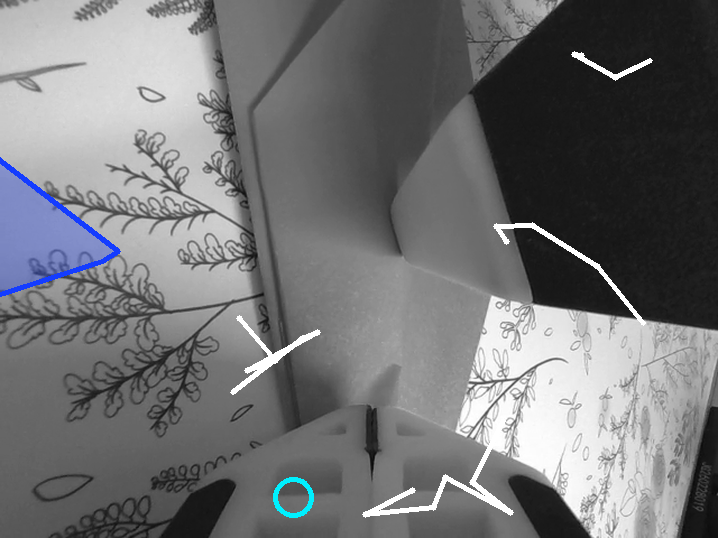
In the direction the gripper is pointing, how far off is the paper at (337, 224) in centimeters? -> 2.6
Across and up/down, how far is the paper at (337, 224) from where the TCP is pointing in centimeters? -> 0.8 left, then 3.7 up
